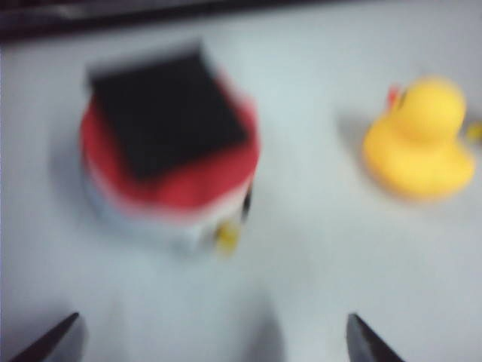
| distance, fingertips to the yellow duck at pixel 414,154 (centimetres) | 11.1 |
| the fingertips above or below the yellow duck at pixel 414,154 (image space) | below |
